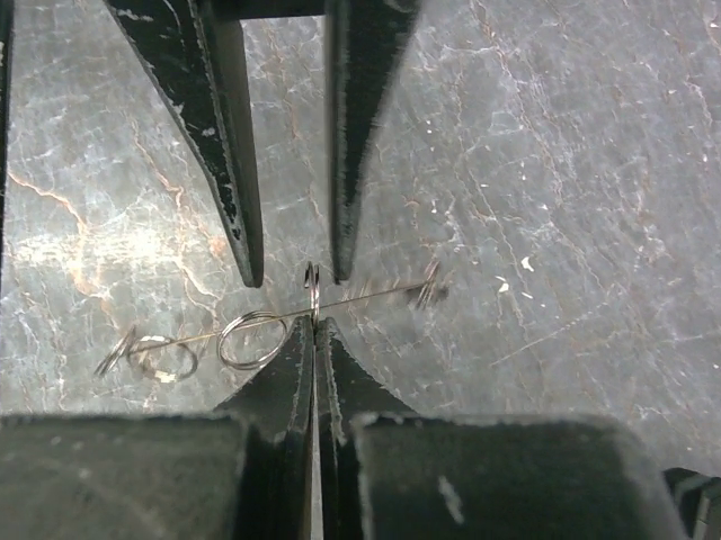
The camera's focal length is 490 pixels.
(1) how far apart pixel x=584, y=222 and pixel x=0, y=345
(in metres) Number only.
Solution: 0.402
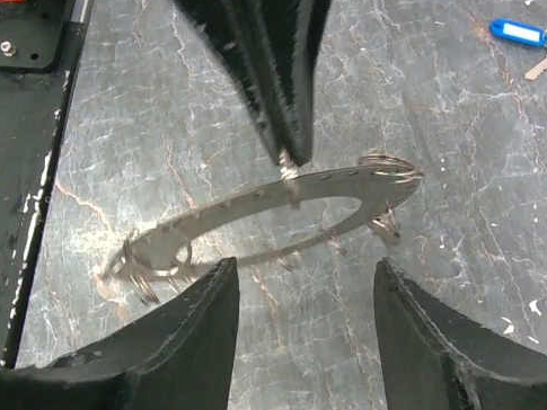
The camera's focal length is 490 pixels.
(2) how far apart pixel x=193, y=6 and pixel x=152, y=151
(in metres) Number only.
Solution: 0.279
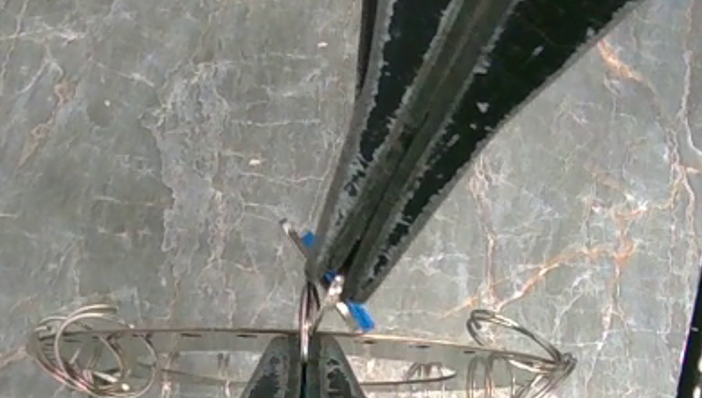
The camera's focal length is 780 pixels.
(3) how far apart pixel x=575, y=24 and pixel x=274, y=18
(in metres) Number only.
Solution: 0.319
